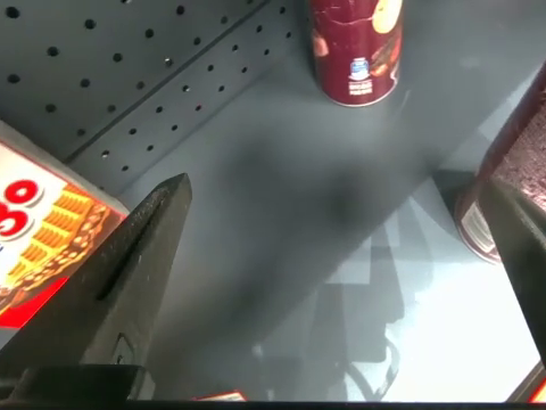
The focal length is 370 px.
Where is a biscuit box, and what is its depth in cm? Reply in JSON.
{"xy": [26, 220], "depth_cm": 19.0}
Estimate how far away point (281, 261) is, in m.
0.26
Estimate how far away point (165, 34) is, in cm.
23.6
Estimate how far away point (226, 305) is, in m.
0.25
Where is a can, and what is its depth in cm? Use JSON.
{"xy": [357, 26], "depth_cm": 22.1}
